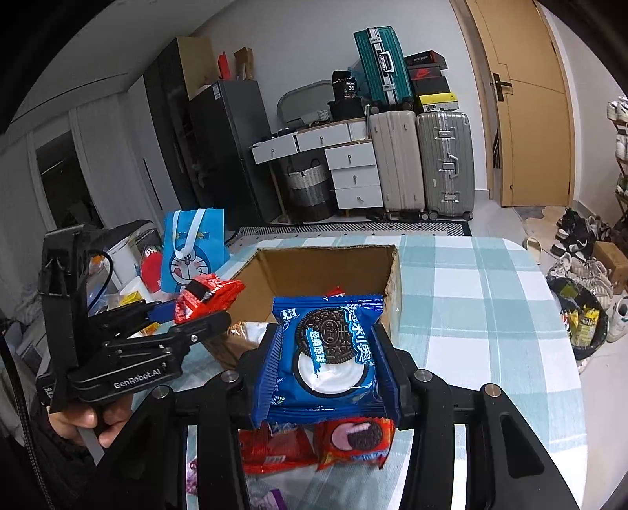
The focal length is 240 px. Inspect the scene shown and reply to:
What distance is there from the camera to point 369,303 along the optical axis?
0.126m

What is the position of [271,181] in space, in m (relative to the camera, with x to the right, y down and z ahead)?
(-0.511, -0.867, 2.146)

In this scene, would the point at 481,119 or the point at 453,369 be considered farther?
the point at 481,119

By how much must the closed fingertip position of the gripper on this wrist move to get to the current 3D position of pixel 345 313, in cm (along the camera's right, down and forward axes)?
(0.9, -1.6, -1.1)

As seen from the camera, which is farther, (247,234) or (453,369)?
(247,234)

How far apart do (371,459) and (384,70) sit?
1873mm

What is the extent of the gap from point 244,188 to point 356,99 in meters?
1.245

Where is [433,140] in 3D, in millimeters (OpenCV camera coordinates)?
(726, -886, 1328)

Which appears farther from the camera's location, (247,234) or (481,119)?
(247,234)

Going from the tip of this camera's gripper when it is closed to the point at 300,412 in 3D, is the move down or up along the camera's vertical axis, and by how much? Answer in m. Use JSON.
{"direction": "down", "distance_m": 0.022}

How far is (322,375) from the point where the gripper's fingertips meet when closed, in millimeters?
36

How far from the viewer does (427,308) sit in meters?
0.339

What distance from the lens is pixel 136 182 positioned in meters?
2.447

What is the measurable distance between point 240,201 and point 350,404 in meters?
2.335

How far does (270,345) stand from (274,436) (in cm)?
13.5

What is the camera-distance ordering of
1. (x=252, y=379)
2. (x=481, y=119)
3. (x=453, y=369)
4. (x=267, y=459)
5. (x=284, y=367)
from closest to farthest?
(x=252, y=379) < (x=284, y=367) < (x=267, y=459) < (x=453, y=369) < (x=481, y=119)

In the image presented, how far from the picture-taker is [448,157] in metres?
1.353

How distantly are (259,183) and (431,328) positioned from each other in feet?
6.868

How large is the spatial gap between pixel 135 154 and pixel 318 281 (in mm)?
3716

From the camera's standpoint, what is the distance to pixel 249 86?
1.723 meters

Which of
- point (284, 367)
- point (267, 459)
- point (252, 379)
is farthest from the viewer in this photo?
point (267, 459)

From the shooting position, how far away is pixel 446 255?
43.5cm

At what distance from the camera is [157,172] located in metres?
2.440

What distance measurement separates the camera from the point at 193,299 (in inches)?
8.38

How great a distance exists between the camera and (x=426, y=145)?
1.377 metres

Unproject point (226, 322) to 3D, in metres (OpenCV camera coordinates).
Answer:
(-0.093, 0.047, 0.209)

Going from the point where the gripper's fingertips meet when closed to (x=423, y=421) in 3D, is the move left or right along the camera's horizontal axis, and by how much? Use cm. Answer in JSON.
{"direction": "right", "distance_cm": 2.6}
